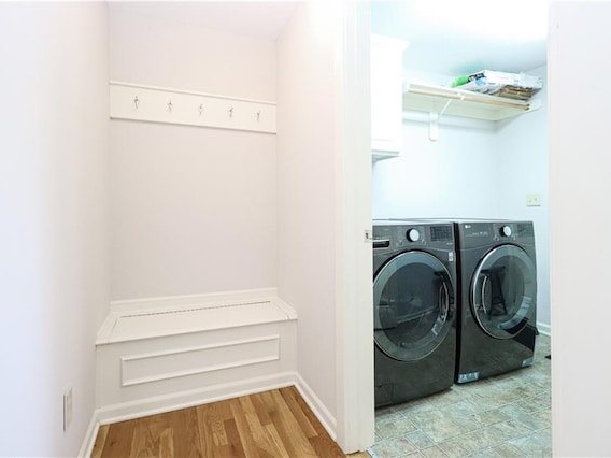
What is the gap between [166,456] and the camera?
1.26 metres

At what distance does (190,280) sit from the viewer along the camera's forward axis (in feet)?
6.79

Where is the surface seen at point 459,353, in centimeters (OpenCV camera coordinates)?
(89, 72, 182)

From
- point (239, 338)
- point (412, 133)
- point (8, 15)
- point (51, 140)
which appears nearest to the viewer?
point (8, 15)

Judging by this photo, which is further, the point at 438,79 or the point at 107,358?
the point at 438,79

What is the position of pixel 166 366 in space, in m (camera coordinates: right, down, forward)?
(-0.73, 0.72, 1.58)

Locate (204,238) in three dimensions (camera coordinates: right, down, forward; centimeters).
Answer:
(-70, 6, 210)

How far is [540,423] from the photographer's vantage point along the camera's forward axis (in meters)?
1.56

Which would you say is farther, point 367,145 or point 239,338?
point 239,338

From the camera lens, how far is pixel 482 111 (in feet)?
9.42

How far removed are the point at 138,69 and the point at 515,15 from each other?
242 cm

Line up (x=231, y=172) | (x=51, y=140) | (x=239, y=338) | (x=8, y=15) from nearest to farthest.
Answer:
1. (x=8, y=15)
2. (x=51, y=140)
3. (x=239, y=338)
4. (x=231, y=172)

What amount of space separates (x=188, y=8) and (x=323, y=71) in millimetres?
1059

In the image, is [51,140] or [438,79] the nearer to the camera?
[51,140]

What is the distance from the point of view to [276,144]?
7.30ft

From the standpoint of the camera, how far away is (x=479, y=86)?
2.47 metres

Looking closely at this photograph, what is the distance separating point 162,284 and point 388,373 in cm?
149

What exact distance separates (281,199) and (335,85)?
37.9 inches

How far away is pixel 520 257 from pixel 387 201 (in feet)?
3.20

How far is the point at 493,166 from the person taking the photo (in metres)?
3.01

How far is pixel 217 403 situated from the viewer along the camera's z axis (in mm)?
1637

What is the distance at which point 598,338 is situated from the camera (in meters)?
0.50

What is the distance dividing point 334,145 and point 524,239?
57.7 inches
